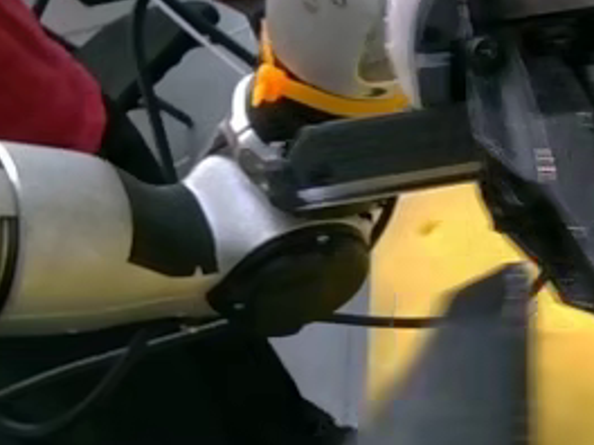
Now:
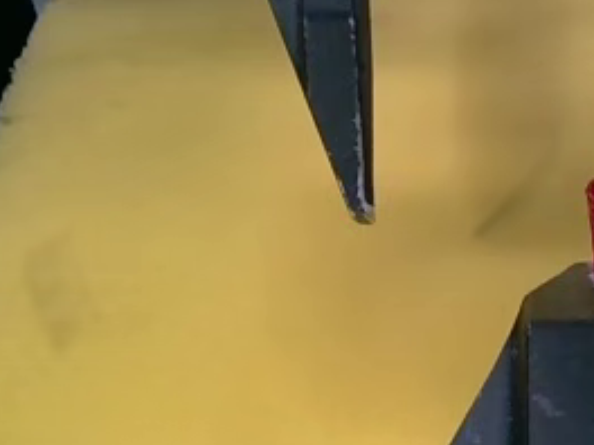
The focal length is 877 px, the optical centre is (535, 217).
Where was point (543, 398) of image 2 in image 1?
on the gripper
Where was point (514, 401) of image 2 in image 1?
on the gripper
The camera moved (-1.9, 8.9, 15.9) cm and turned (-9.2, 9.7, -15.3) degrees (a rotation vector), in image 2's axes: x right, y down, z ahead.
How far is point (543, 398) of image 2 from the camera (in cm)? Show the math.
Same point in image 1: it moves with the camera, so can't triangulate
Estimated depth ≈ 6.9 cm
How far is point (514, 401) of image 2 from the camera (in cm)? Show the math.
Same point in image 1: it moves with the camera, so can't triangulate
Estimated depth ≈ 7.2 cm
